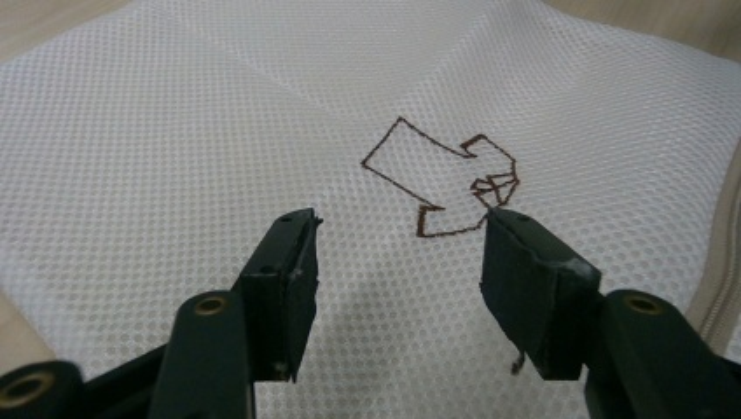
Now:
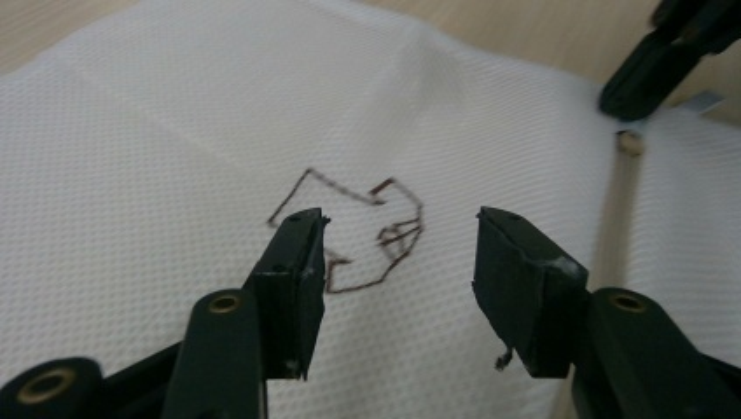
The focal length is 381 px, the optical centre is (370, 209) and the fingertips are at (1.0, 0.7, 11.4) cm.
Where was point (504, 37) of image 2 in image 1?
[597, 5]
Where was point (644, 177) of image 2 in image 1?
out of view
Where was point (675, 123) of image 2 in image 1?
out of view
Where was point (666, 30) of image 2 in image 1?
out of view
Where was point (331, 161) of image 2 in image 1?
[422, 112]
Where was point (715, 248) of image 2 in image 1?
out of view
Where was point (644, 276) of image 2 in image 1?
out of view
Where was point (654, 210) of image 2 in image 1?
out of view
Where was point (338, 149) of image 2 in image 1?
[429, 101]
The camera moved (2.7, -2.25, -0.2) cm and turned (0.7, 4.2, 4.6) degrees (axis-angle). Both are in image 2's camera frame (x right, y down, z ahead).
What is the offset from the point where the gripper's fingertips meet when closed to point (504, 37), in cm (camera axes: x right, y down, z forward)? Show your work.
Same point in image 1: (597, 5)
Lens distortion: small
Corrected for the turn = (597, 5) rotated by (-0.7, -4.2, -4.6) degrees = (544, 3)
Disparity in x = 544 − 504 = 40 px
Pixels from centre = 544 − 370 = 174 px
Depth = (focal length × move right − pixels from centre × move ahead) ÷ disparity = (381 × 2.7 − 174 × (-0.2)) ÷ 40 = (1028.7 − (-34.8)) ÷ 40 = 1063.5 ÷ 40 = 26.6 cm
Right of the camera ≈ 9.4 cm
Down from the camera ≈ -12.1 cm
Offset = (right, down, depth) − fingertips = (9.4, -12.1, 26.6) − (1.0, 0.7, 11.4) = (8.4, -12.8, 15.2) cm
Is that point where the fingertips would close? no
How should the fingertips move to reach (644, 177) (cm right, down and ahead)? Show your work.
Same point in image 1: out of view, so can't triangulate
Depth by eye ≈ 17.6 cm
Right of the camera = (x − centre x) × depth ÷ focal length = (644 − 370) × 17.6 ÷ 381 = 12.7 cm
Down from the camera = (y − centre y) × depth ÷ focal length = (177 − 209) × 17.6 ÷ 381 = -1.5 cm
Offset = (right, down, depth) − fingertips = (12.7, -1.5, 17.6) − (1.0, 0.7, 11.4) = (11.7, -2.2, 6.2) cm
Is that point where the fingertips would close? no
